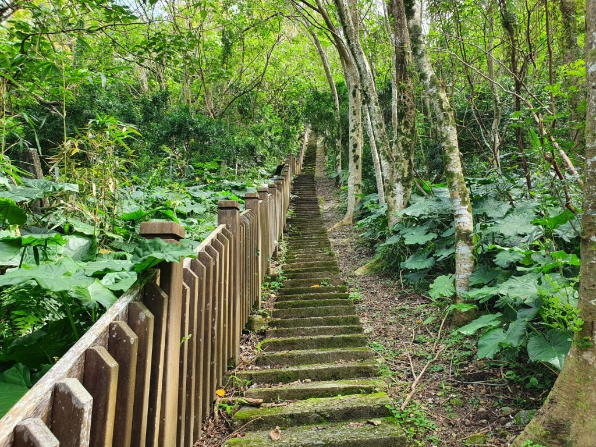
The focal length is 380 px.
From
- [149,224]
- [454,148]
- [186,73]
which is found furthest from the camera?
[186,73]

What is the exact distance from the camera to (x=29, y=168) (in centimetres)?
392

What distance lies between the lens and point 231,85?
1434 centimetres

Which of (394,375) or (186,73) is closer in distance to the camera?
(394,375)

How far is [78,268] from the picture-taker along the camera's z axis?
164cm

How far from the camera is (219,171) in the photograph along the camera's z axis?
9398 mm

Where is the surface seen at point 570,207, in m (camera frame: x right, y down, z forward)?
(2.41, -0.14, 3.33)

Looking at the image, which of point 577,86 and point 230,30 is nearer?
point 577,86

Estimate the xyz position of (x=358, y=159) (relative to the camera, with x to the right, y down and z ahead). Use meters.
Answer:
(1.58, -1.68, 9.92)

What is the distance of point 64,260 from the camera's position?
163 centimetres

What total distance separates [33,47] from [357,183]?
7.38m

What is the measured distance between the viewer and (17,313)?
1703 mm

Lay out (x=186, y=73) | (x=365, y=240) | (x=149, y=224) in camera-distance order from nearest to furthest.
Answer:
(x=149, y=224) < (x=365, y=240) < (x=186, y=73)

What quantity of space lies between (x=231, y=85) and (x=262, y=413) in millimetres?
13702

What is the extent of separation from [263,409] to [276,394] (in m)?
0.22

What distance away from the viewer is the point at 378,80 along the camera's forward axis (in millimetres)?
11766

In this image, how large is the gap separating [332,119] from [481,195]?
41.2ft

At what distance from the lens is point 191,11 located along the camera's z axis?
34.6ft

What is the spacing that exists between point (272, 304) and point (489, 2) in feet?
18.7

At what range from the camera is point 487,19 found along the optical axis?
5621 millimetres

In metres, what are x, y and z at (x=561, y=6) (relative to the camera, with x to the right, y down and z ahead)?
(3.73, -3.08, 5.34)

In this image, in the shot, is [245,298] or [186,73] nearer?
[245,298]

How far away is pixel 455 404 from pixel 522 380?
0.52 m
